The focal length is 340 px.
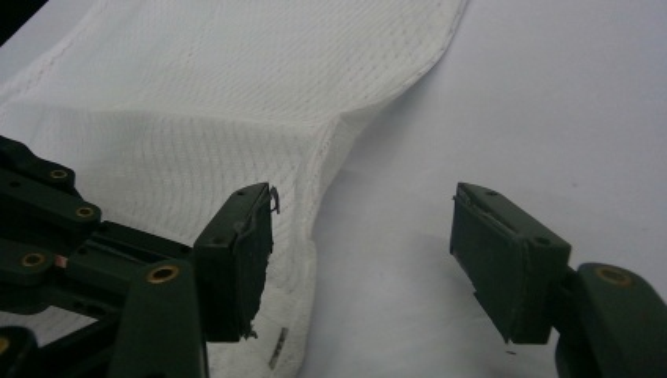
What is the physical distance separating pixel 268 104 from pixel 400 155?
8.5cm

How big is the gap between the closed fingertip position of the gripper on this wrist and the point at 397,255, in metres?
0.03

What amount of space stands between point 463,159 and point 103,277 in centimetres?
13.0

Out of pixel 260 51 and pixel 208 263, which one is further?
pixel 260 51

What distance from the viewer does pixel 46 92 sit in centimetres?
30.1

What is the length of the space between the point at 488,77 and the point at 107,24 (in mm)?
353

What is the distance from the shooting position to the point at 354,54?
0.606ft

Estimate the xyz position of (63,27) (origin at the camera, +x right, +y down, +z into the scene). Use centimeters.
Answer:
(-28.3, -16.9, 35.7)

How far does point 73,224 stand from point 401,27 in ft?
0.56

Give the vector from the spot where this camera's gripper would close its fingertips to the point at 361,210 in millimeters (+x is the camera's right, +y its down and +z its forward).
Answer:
(3, 2, 27)

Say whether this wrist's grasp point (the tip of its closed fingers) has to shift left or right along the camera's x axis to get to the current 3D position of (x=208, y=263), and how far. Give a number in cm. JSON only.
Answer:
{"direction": "left", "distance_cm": 3.3}

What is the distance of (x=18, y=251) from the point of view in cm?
9.9

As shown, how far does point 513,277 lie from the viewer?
70mm

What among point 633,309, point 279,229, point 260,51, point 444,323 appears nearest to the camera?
point 633,309

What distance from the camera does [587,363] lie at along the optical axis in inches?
2.38

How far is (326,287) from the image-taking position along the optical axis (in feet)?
0.42

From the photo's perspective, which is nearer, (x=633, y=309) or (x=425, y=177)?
(x=633, y=309)

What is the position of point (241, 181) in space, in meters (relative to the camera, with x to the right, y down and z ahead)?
(-0.044, -0.003, 0.163)

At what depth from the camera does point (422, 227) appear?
128mm

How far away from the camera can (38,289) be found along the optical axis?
0.10 meters

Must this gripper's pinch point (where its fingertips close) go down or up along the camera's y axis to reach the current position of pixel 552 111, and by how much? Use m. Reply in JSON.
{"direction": "up", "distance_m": 0.037}

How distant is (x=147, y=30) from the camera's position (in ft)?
0.96

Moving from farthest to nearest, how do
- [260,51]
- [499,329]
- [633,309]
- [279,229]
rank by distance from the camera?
[260,51] > [279,229] > [499,329] > [633,309]

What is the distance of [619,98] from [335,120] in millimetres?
110

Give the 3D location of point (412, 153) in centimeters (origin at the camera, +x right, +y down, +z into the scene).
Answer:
(3.4, -1.5, 14.4)
